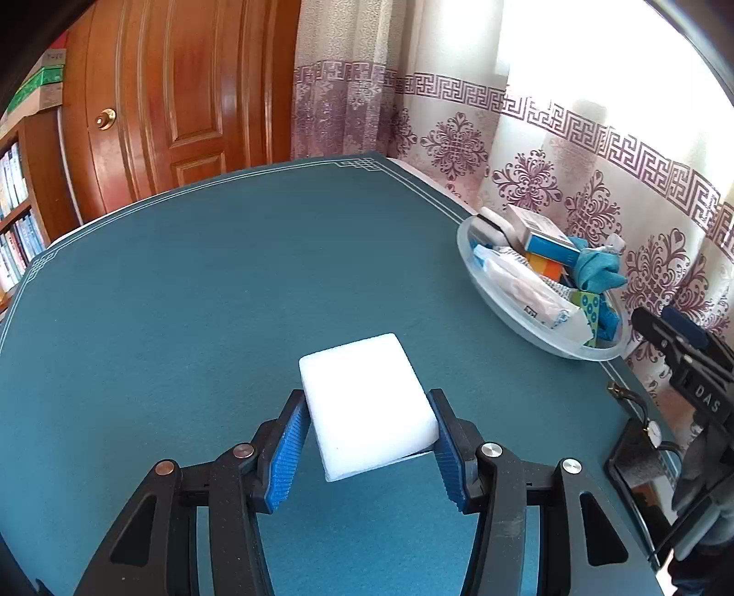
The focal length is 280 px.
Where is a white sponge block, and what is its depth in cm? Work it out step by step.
Position in the image: (370, 411)
Endpoints: (312, 420), (421, 387)
Size in pixels = sqrt((421 - 312)**2 + (420 - 387)**2) = 114 px
Physical size ~ 4.3 cm
Distance from the camera = focal length * physical size / size in pixels = 280 * 4.3 / 114 = 10.6 cm
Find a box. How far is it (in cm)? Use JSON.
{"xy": [539, 234], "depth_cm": 22.9}
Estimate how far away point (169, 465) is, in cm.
6.2
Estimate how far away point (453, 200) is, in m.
0.411
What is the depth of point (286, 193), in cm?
36.1
